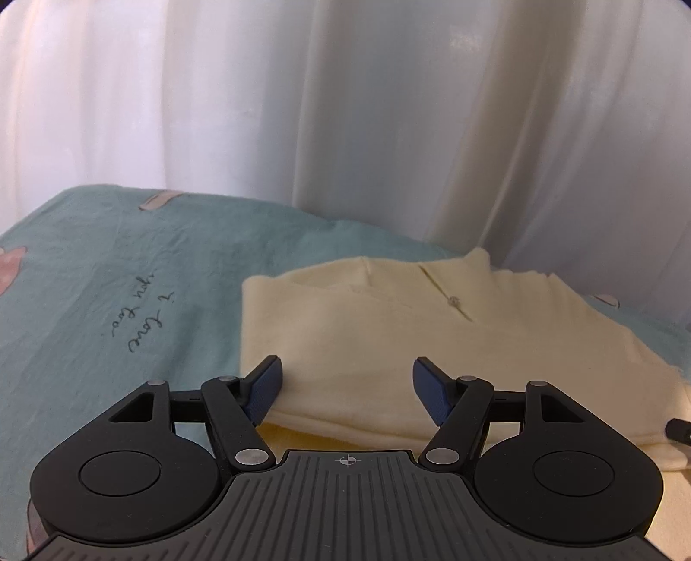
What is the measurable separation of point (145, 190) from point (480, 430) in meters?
0.475

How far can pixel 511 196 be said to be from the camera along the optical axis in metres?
0.338

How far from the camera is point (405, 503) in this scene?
0.154ft

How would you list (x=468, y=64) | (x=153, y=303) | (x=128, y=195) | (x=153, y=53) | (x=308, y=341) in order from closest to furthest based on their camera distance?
1. (x=308, y=341)
2. (x=153, y=303)
3. (x=468, y=64)
4. (x=153, y=53)
5. (x=128, y=195)

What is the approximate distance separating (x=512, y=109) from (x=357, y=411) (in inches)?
12.39

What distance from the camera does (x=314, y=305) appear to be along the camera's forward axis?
0.222 metres

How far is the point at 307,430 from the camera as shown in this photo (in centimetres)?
15.0

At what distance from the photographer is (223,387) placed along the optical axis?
0.299 feet

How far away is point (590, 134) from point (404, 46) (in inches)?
10.17

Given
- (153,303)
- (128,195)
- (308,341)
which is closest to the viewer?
(308,341)

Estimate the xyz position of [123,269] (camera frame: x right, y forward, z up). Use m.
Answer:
(-0.205, 0.245, 0.013)

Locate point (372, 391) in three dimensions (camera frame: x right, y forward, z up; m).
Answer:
(0.015, 0.172, -0.060)

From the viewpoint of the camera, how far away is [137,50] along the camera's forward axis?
0.934ft

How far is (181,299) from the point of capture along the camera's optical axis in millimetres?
230

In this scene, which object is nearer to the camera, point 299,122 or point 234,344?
point 234,344

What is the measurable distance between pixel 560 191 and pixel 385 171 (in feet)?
0.785

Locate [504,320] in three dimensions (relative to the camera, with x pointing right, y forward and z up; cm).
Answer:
(13.8, 25.4, -3.2)

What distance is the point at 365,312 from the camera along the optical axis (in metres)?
0.229

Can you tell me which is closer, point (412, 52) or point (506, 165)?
point (412, 52)

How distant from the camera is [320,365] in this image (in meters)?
0.181

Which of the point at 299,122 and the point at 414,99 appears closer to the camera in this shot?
the point at 414,99

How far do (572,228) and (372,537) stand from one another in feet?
1.572

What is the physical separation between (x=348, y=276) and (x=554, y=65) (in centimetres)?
33.0
